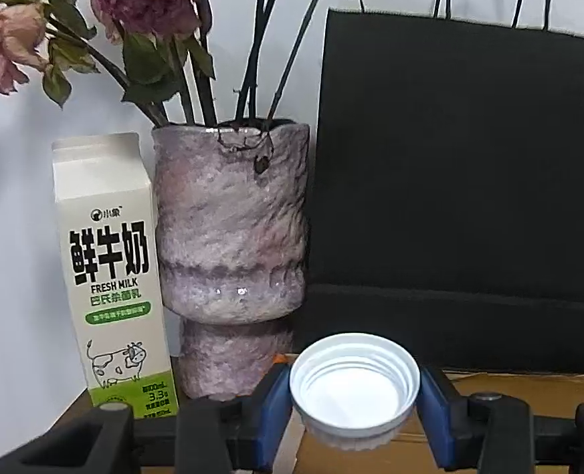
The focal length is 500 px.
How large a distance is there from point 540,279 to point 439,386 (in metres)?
0.258

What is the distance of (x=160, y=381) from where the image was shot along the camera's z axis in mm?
387

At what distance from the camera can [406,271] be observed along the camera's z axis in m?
0.357

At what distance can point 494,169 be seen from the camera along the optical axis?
12.85 inches

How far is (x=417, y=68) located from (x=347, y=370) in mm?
244

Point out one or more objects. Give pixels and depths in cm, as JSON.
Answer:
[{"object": "cardboard box", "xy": [560, 389], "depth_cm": 33.1}, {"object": "white screw cap", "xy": [354, 390], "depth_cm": 14.5}, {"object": "milk carton", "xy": [112, 275], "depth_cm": 35.1}]

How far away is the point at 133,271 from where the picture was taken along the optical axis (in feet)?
1.174

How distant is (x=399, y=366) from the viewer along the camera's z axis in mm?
148

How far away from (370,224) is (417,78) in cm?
10.9

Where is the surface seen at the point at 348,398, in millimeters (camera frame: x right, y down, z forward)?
(16, 48, 142)

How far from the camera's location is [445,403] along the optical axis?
0.111m

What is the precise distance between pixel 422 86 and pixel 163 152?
193 millimetres

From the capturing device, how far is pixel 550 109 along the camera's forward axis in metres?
0.306

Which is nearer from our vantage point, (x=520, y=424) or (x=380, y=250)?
(x=520, y=424)

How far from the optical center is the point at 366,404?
5.49 inches

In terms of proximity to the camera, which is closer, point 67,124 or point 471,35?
point 471,35

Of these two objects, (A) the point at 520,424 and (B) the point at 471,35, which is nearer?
(A) the point at 520,424

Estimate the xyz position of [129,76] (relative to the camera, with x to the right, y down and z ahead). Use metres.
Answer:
(-0.124, -0.119, 0.348)
